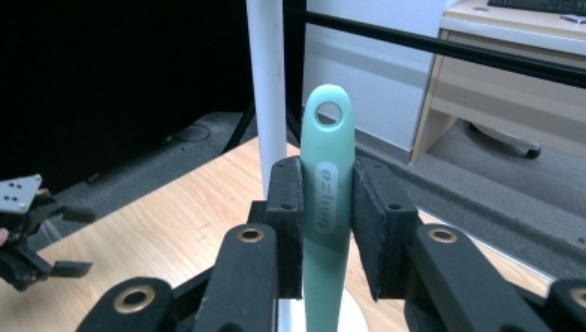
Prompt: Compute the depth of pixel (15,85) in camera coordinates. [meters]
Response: About 1.11 metres.

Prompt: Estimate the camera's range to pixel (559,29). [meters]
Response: That's 1.04 metres.

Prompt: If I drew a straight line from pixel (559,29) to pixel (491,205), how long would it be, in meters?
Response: Estimated: 0.76 metres.

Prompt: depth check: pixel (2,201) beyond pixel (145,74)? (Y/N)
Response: N.

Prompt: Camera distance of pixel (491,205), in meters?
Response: Pixel (491,205) sits about 1.47 metres away.

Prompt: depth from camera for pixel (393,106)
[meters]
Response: It's roughly 1.60 metres from the lens.

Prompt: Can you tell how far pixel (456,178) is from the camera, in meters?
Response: Depth: 1.62 metres.

